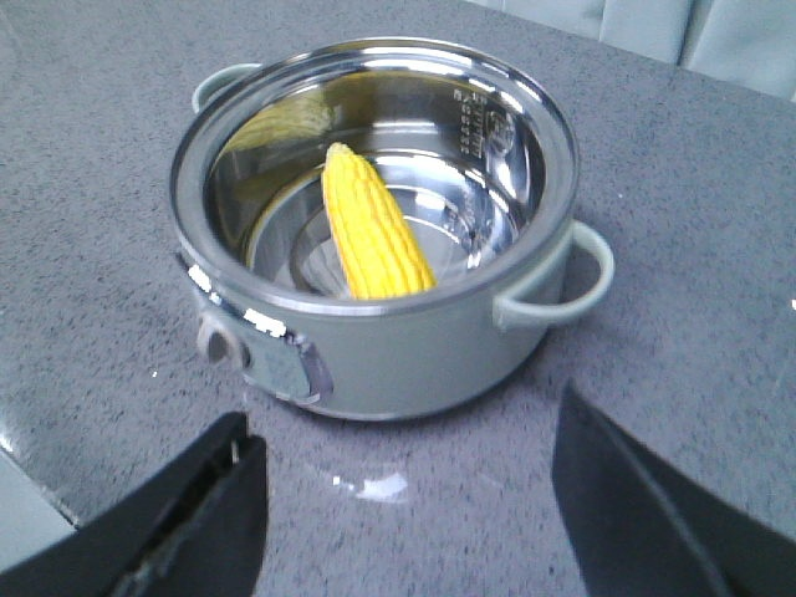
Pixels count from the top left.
1. Is the gripper's aim off the bright yellow corn cob at pixel (386, 266) by no more than 3 cm? True or false?
false
2. How far must you still advance to be level with the bright yellow corn cob at pixel (386, 266)? Round it.
24 cm
